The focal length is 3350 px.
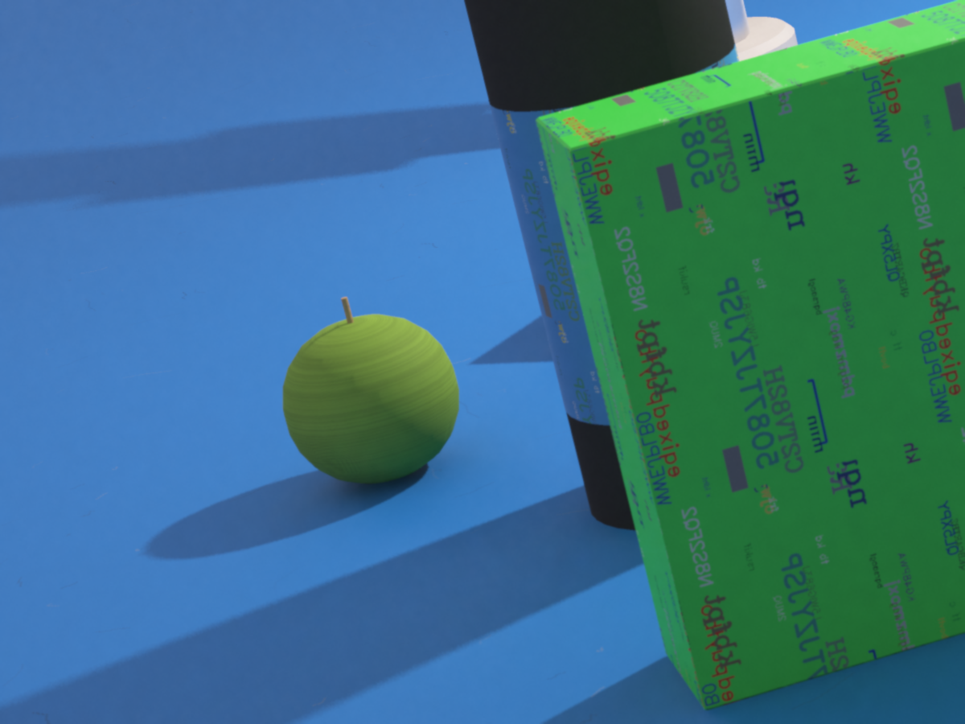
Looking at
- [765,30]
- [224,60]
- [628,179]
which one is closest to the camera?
[628,179]

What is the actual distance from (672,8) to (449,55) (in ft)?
3.162

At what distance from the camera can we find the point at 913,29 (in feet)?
3.289

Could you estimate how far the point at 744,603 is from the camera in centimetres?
100.6

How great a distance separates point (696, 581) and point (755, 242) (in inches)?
4.10

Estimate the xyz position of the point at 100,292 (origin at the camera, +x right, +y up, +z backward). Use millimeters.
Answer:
(-195, 36, -1711)

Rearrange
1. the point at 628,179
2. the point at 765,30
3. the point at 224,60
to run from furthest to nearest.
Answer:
the point at 224,60 → the point at 765,30 → the point at 628,179

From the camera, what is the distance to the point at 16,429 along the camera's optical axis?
1503mm

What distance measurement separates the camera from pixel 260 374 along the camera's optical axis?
58.70 inches

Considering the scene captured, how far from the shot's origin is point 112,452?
4.693ft

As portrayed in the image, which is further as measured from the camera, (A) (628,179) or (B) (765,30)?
(B) (765,30)

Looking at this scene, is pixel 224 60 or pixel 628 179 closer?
pixel 628 179

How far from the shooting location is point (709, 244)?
38.45 inches

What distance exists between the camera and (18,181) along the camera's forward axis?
2035 mm

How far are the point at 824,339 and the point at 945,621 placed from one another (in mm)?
99

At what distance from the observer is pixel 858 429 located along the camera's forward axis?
0.999 meters

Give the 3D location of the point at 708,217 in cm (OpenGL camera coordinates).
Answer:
(6.6, 4.2, -97.5)

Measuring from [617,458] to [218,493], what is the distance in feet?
0.744

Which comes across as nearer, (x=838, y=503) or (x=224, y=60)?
(x=838, y=503)

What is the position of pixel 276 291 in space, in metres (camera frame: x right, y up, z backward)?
(-0.100, 0.034, -1.626)

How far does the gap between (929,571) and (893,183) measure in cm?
12.1

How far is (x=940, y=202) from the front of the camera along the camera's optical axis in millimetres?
986

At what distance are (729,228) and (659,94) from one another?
5.2 cm
